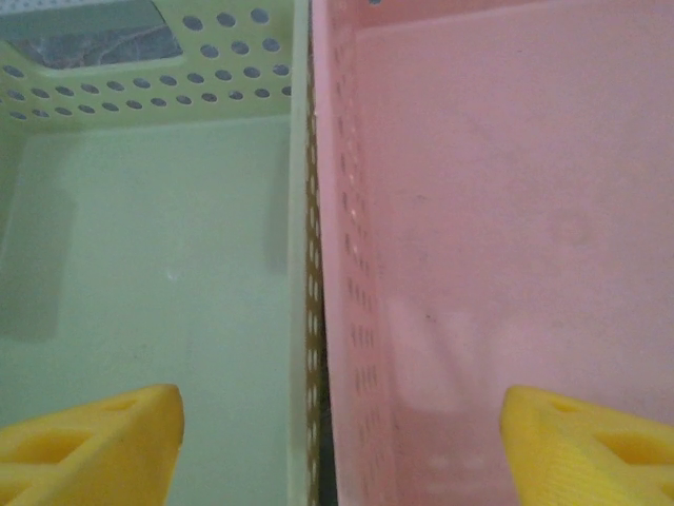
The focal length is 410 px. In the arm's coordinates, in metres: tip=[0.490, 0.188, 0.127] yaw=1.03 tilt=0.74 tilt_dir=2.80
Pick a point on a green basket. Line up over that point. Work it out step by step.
Green basket: pixel (160, 263)
Where the gripper would land: (356, 397)
Gap right in the picture ~ -0.115 m
Gap up in the picture ~ 0.060 m
Picture right, in the arm's axes = (cos(yaw), sin(yaw)) = (cos(1.03), sin(1.03)) = (0.515, 0.857)
Picture up, in the arm's axes = (-sin(yaw), cos(yaw)) = (-0.857, 0.515)
Move = gap right * picture right + gap up * picture up = -0.115 * (0.515, 0.857) + 0.060 * (-0.857, 0.515) = (-0.111, -0.068) m
Goal = tip + move = (0.490, 0.188) + (-0.111, -0.068) = (0.379, 0.120) m
Distance to move = sqrt((-0.111)**2 + (-0.068)**2) = 0.130 m
Lined up already (within 0.02 m)? 0.130 >= 0.02, so no
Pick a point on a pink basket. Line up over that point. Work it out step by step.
Pink basket: pixel (497, 132)
Where the gripper would land: (356, 397)
Gap right in the picture ~ 0.063 m
Gap up in the picture ~ 0.124 m
Picture right, in the arm's axes = (cos(yaw), sin(yaw)) = (cos(1.03), sin(1.03)) = (0.515, 0.857)
Picture up, in the arm's axes = (-sin(yaw), cos(yaw)) = (-0.857, 0.515)
Move = gap right * picture right + gap up * picture up = 0.063 * (0.515, 0.857) + 0.124 * (-0.857, 0.515) = (-0.074, 0.118) m
Goal = tip + move = (0.490, 0.188) + (-0.074, 0.118) = (0.416, 0.306) m
Distance to move = sqrt((-0.074)**2 + 0.118**2) = 0.139 m
Lined up already (within 0.02 m)? 0.139 >= 0.02, so no
